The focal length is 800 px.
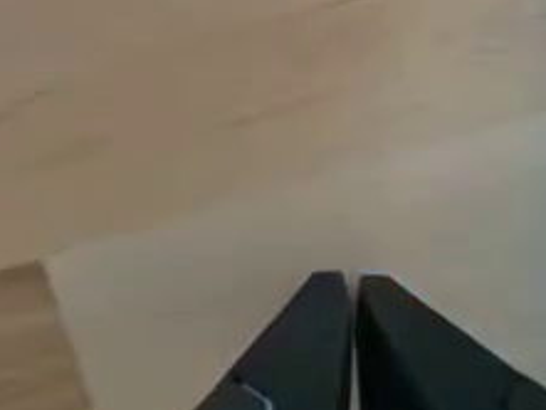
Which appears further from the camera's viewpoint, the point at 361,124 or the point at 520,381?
the point at 361,124

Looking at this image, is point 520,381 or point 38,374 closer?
point 520,381

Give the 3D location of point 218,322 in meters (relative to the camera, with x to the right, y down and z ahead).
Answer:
(-0.007, 0.015, 0.108)

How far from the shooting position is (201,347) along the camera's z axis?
0.108m

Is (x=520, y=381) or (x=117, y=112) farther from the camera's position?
(x=117, y=112)

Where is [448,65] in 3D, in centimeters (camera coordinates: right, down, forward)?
(2.3, -1.9, 10.5)

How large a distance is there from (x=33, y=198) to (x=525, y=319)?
0.070m

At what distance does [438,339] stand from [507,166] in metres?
0.036

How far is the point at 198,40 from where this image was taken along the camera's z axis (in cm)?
9.9

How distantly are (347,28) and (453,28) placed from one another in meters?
0.014

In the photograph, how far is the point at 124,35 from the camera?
0.320 ft

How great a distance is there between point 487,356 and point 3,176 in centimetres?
6.0

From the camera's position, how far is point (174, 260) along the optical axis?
10.5cm

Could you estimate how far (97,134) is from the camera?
0.326 ft

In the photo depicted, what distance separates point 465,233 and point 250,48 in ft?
0.129

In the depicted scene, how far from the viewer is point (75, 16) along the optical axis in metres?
0.096

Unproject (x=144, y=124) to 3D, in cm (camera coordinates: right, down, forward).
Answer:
(-1.6, -1.0, 10.0)

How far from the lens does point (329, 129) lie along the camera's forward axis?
104 millimetres

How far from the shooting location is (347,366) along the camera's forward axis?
8.0 centimetres

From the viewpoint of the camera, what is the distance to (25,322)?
4.05 inches
